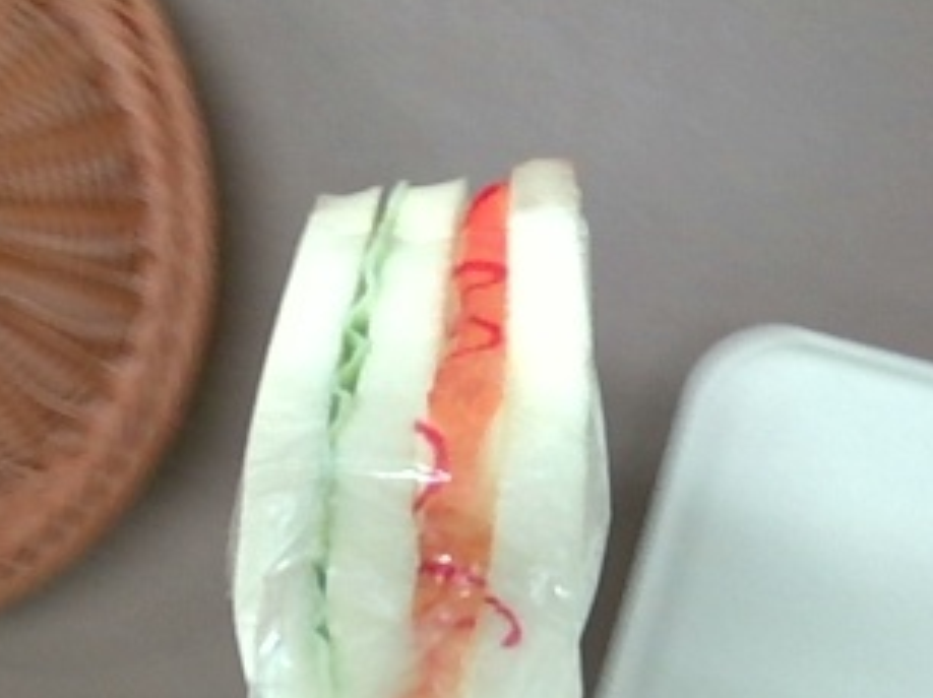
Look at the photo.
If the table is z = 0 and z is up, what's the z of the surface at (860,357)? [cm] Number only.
0.0

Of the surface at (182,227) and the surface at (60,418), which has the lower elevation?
surface at (60,418)

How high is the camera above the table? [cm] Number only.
43.4

